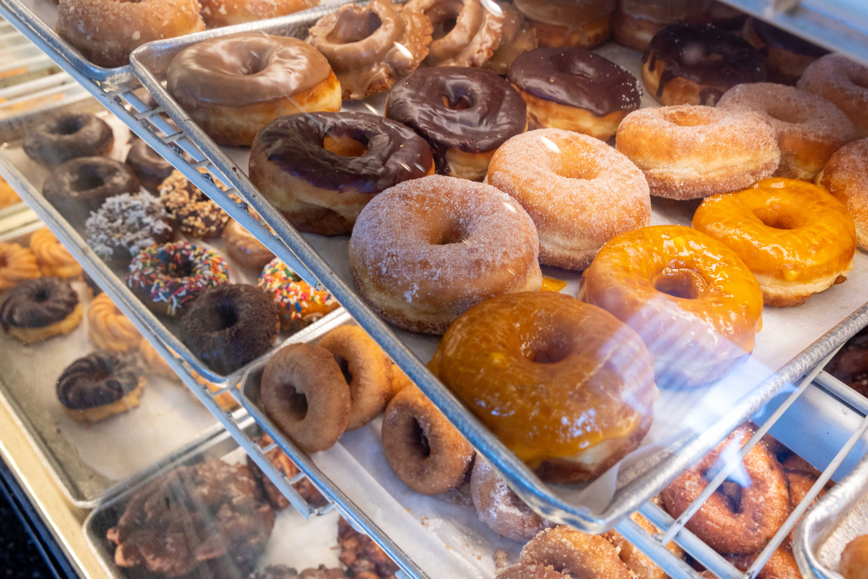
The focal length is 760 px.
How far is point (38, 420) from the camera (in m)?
0.665
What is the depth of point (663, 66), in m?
0.554
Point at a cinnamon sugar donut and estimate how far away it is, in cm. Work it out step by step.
Pixel: (795, 124)
Endpoints: (734, 86), (835, 150)
Size in the image = √((835 − 734)² + (150 − 86)²) = 120 px
True size ≈ 7.6 cm
Depth = focal length × true size / size in the image = 760 × 7.6 / 120 = 48.1 cm
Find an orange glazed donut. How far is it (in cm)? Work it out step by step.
Pixel: (551, 380)
Endpoints: (452, 324), (643, 434)
Size in the image = √((643 − 452)² + (434 − 324)²) = 220 px
True size ≈ 9.9 cm
Depth = focal length × true size / size in the image = 760 × 9.9 / 220 = 34.2 cm
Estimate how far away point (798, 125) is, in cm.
48.5
